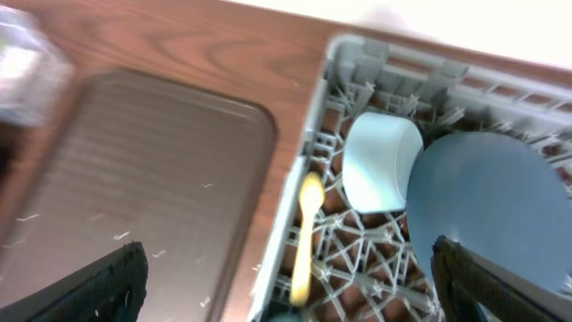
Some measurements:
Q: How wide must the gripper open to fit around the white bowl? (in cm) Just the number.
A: 7.4
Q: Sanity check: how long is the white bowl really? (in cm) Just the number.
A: 10.4
